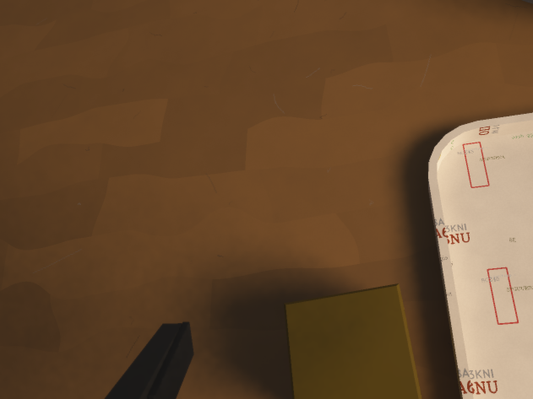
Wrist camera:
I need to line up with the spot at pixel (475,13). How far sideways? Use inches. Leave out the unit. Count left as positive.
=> -3.6
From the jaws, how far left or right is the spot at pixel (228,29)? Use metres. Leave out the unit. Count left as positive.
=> 0.089
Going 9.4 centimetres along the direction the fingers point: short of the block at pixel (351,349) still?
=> No.
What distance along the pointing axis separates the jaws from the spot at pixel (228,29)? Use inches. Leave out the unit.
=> 11.3
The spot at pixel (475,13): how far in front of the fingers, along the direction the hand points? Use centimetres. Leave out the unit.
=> 24.9
